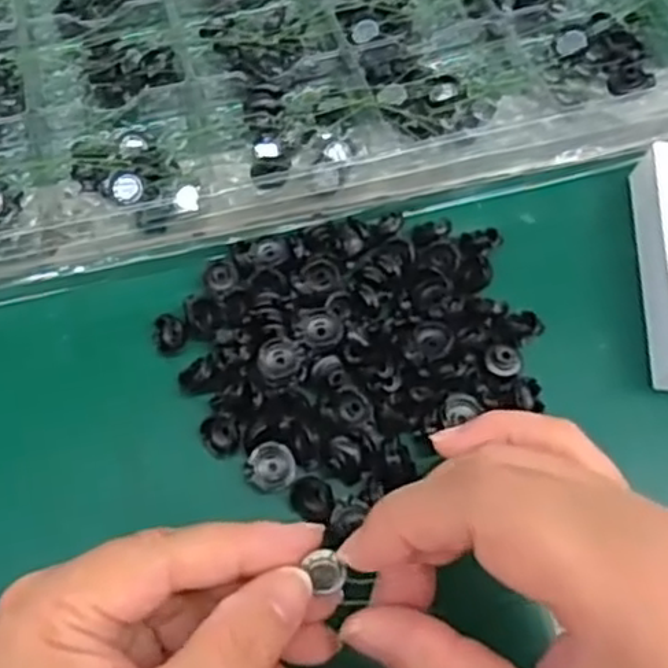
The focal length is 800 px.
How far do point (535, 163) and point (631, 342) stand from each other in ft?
0.286

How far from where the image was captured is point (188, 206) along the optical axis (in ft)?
1.081

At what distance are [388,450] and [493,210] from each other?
0.121 m

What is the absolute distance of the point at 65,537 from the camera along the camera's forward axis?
297 mm

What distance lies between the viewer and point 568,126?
14.27 inches

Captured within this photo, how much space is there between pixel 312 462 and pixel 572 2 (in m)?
0.253

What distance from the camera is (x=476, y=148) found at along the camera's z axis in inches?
14.23

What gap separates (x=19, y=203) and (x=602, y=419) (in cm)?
24.6

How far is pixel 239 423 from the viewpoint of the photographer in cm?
30.1

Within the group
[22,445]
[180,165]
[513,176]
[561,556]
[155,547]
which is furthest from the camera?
[513,176]

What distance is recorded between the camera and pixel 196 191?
33.3 centimetres

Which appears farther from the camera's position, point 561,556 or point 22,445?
point 22,445

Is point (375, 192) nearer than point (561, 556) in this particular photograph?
No

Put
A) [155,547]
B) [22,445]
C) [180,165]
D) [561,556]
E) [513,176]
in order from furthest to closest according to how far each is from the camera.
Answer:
1. [513,176]
2. [180,165]
3. [22,445]
4. [155,547]
5. [561,556]

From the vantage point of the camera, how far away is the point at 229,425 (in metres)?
0.300

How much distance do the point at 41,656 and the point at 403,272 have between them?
0.644 feet

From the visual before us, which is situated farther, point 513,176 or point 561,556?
point 513,176

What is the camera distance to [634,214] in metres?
0.363

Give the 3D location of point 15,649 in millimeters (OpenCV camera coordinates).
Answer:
(-77, 76, 195)

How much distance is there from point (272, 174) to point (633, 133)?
158 mm

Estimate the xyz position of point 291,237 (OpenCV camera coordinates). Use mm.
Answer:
(-18, -40, 330)

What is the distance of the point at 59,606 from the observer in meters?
0.200

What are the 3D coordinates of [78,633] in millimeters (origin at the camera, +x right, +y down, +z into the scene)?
(-63, 72, 200)
